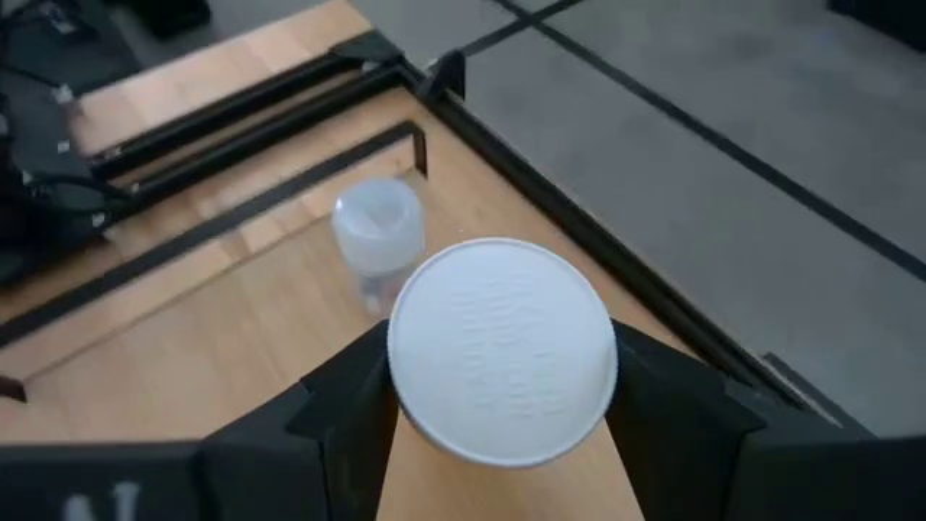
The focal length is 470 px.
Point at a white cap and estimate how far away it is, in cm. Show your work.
Position in the image: (502, 345)
Opposite edges: (388, 353), (617, 353)
Size in the image = 617 - 388 = 229 px
Real size: about 4.3 cm
Distance from the camera = focal length * real size / size in the image = 470 * 4.3 / 229 = 8.8 cm
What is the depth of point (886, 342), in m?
1.111
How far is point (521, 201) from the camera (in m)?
0.434
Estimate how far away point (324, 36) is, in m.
0.552
